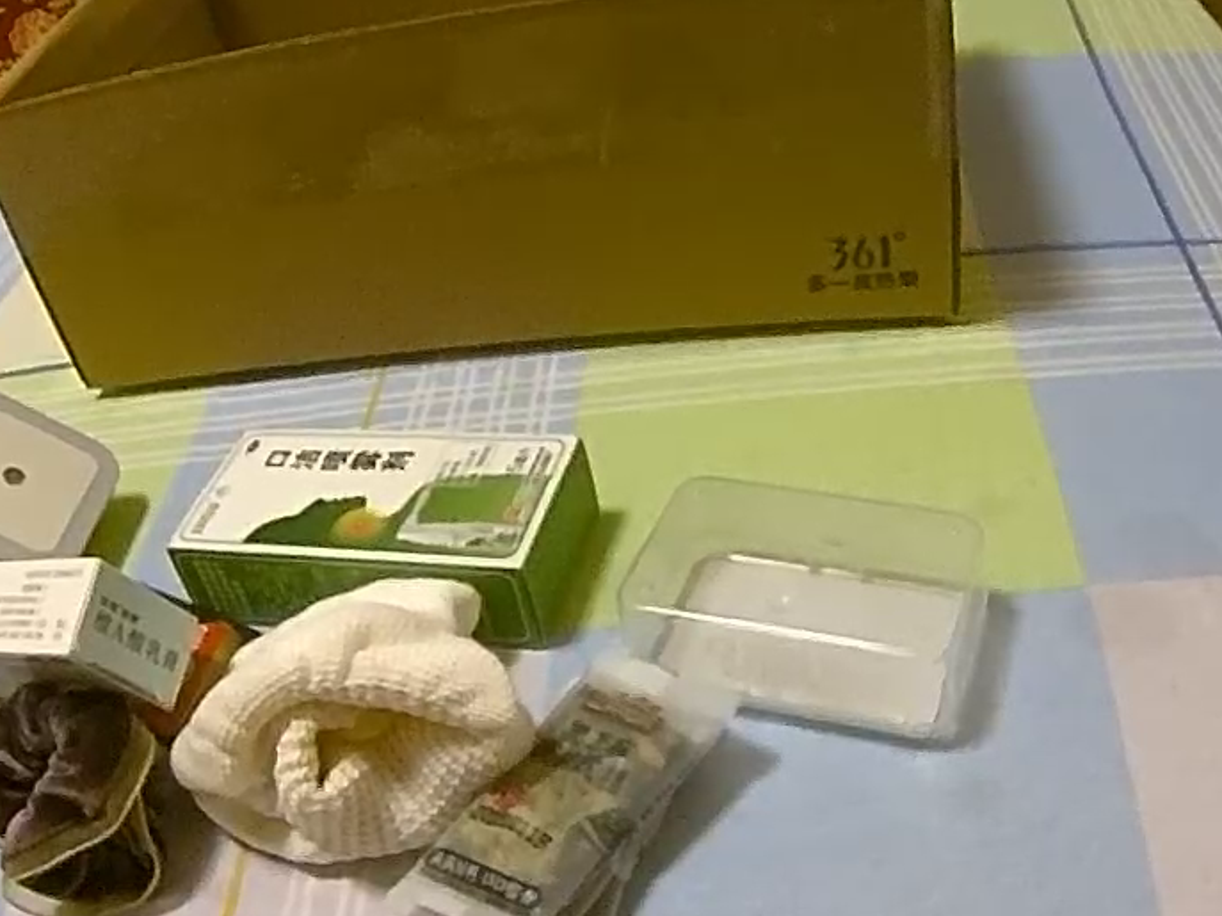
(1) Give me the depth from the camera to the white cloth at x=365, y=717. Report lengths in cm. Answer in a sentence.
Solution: Along the camera's viewing axis, the white cloth at x=365, y=717 is 29.8 centimeters out.
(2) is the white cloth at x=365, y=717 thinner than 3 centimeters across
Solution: no
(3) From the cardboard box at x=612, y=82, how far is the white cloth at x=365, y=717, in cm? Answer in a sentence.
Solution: distance from the cardboard box at x=612, y=82 to the white cloth at x=365, y=717 is roughly 20.8 centimeters
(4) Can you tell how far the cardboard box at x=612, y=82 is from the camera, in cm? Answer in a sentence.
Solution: The camera is separated from the cardboard box at x=612, y=82 by 37.6 centimeters.
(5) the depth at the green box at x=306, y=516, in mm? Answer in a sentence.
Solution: The depth of the green box at x=306, y=516 is 365 millimeters.
